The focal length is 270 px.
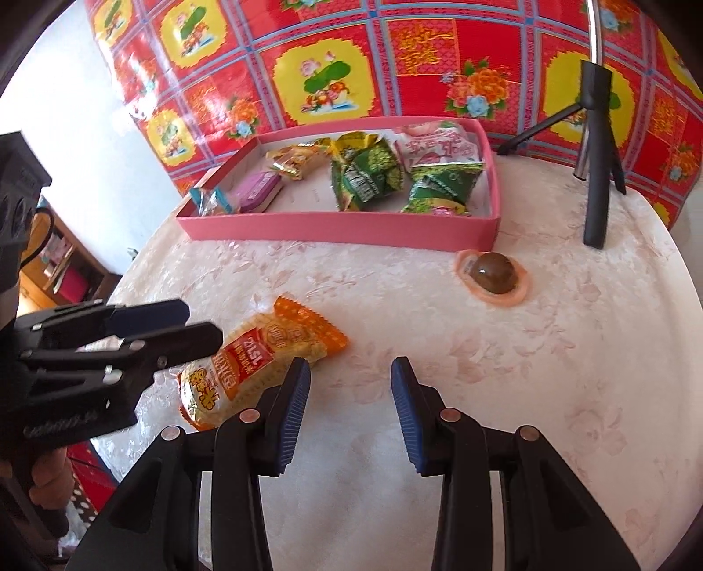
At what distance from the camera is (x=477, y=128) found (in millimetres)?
209

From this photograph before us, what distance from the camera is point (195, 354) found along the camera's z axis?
0.11 meters

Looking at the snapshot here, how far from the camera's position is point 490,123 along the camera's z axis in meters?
0.21

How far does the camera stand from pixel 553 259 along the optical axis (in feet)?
0.48

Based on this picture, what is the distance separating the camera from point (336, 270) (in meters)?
0.18

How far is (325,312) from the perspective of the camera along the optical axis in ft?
0.52

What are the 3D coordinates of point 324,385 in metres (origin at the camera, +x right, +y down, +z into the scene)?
(-0.015, 0.047, 0.134)

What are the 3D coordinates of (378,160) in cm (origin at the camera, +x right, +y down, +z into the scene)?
(2.0, -10.3, 19.0)

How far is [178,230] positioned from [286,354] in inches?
9.62

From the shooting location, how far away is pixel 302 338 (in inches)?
5.39

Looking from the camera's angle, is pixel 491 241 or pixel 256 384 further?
pixel 491 241

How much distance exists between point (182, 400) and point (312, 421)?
0.08 m

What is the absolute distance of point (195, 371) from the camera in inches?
4.87

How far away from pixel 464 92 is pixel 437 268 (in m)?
0.20

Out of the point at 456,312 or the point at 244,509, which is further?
the point at 456,312

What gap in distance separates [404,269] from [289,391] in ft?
0.35

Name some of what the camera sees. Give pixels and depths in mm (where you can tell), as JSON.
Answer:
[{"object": "brown sweet", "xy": [494, 275], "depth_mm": 137}, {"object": "black tripod", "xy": [596, 176]}, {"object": "purple tin", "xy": [259, 191], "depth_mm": 228}, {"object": "packet", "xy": [259, 360], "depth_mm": 126}]

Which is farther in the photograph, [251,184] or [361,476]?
[251,184]
